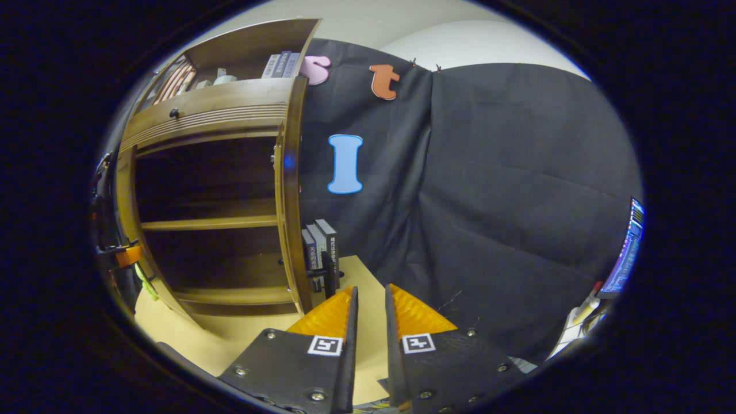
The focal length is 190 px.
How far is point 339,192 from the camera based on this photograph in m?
0.818

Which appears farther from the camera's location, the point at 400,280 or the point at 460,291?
the point at 400,280

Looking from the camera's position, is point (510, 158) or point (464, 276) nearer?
point (510, 158)

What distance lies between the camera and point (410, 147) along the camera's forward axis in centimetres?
87.7

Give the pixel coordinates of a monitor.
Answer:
(627, 247)

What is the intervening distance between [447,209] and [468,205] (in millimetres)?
131

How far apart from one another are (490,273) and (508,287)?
0.117m

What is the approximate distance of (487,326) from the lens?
582mm

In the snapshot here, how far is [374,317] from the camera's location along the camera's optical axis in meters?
0.493

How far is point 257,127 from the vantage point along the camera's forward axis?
0.267m

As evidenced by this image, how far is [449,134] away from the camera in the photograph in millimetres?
757

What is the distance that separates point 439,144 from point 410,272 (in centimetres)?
90.6

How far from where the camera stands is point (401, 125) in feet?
2.743

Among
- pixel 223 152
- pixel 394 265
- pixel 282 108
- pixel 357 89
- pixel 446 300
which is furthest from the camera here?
pixel 394 265

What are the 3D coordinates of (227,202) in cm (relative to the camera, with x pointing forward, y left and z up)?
(45.5, 44.3, 3.3)

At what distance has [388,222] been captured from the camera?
0.977m

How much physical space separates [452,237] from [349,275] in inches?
20.56

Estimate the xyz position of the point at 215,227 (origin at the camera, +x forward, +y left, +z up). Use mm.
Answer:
(288, 325, -40)
